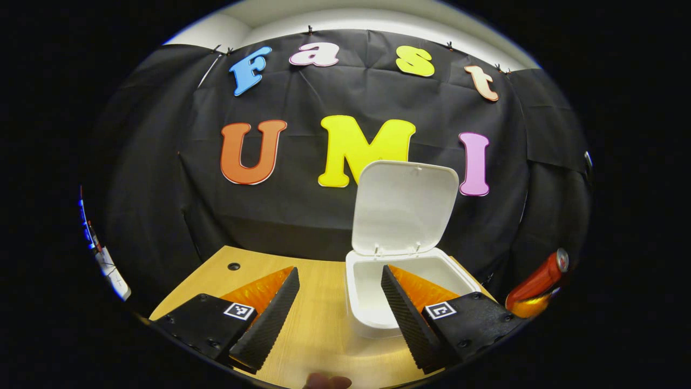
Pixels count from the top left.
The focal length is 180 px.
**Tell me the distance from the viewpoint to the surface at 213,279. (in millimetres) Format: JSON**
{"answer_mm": 405}

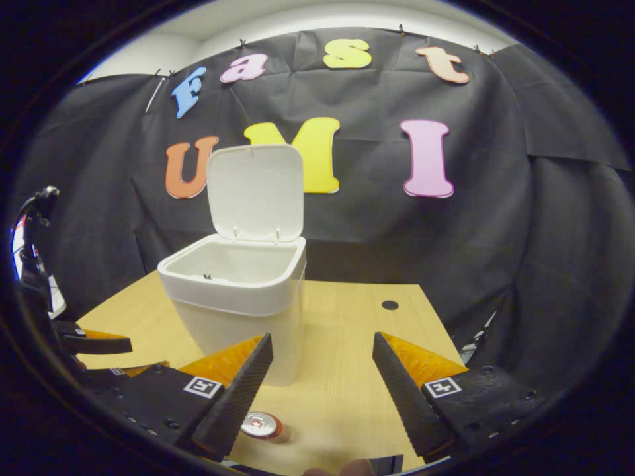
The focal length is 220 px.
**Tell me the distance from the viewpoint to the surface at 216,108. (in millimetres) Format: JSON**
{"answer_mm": 666}

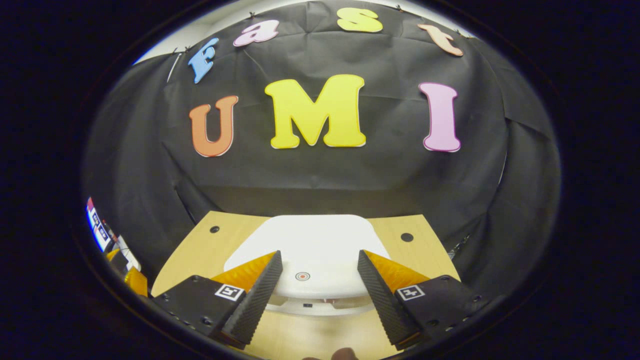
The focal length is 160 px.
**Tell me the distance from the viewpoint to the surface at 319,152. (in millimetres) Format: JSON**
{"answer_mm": 552}

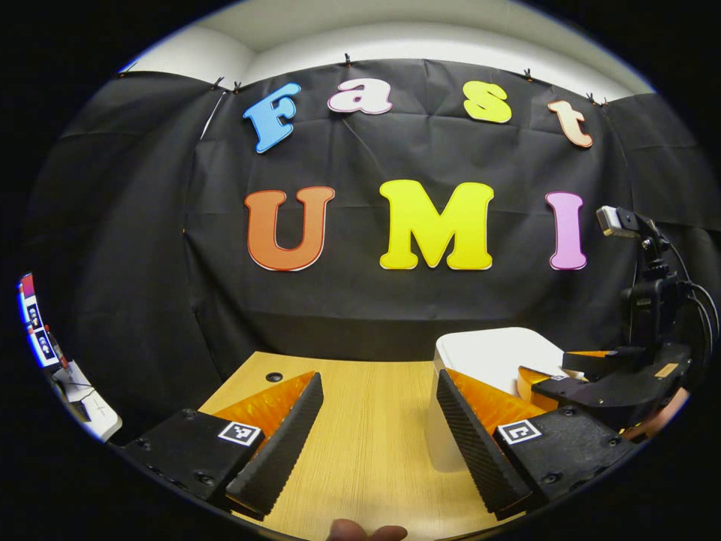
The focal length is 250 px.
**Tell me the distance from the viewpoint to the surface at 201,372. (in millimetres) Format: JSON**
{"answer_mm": 707}

